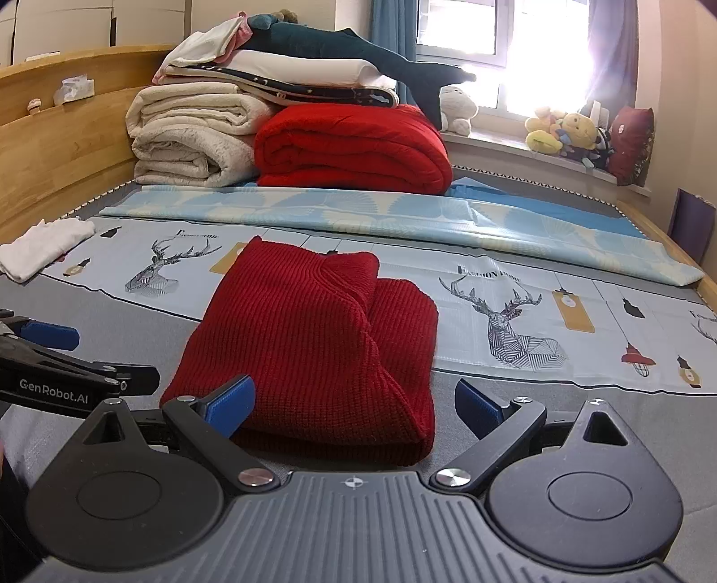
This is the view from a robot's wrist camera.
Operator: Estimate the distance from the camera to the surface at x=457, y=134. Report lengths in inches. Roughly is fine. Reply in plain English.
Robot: From the viewpoint of this photo, the surface at x=457, y=134 is 48 in away.
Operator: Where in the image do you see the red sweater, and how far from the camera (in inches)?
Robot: x=313, y=340, 12 in
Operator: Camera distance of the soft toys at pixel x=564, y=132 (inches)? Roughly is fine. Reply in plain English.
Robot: From where the picture was taken, the soft toys at pixel x=564, y=132 are about 44 in away.
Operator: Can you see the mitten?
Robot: No
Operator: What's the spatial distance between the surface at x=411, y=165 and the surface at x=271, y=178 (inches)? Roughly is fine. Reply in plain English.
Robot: The surface at x=271, y=178 lies at a distance from the surface at x=411, y=165 of about 17 in.
